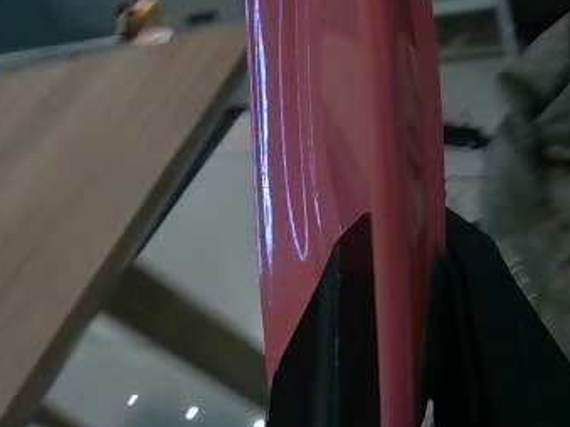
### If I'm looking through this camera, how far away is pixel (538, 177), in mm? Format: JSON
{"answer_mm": 630}

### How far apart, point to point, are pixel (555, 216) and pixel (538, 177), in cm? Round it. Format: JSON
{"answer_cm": 5}

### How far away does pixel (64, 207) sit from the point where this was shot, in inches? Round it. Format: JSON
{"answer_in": 15}

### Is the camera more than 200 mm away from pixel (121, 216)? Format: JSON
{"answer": true}

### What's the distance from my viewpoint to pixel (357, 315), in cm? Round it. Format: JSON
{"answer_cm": 8}

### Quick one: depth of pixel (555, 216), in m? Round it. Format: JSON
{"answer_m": 0.59}

